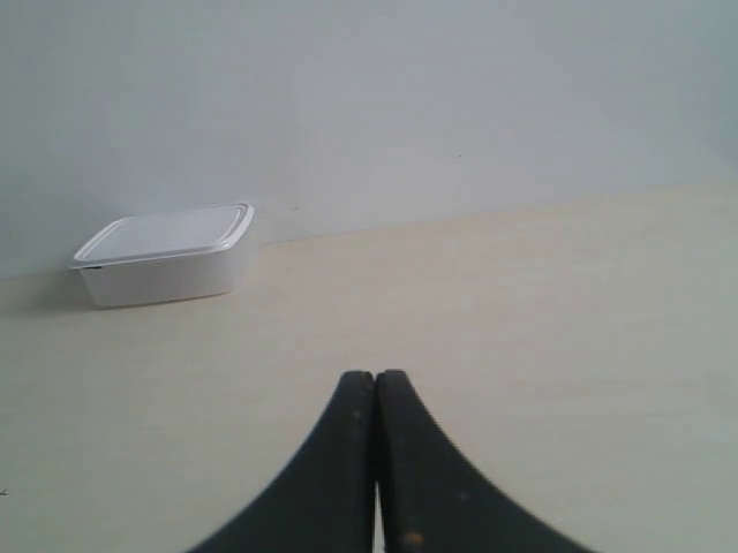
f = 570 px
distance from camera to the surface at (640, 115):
63 cm
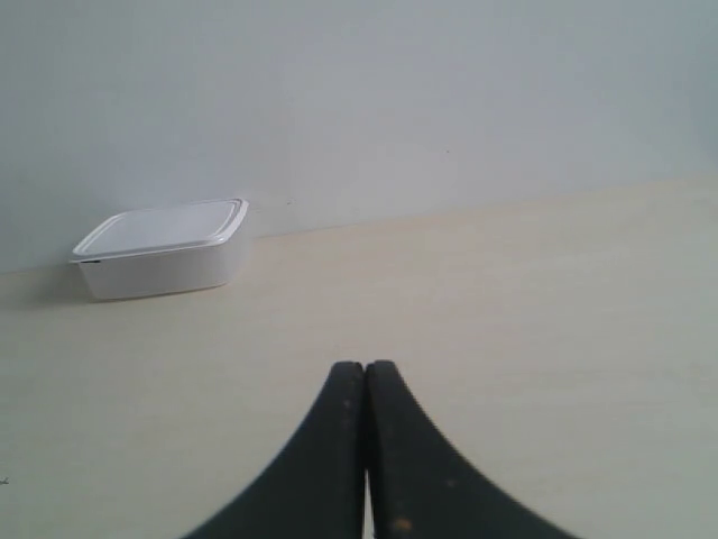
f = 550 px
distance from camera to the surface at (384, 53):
59 cm
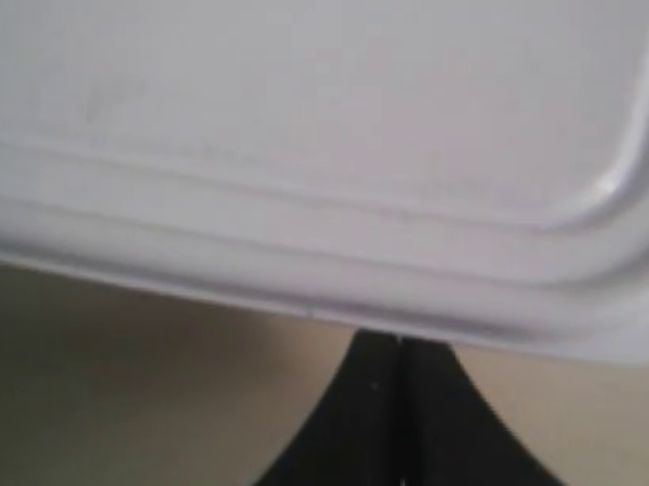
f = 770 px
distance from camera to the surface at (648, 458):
13 cm
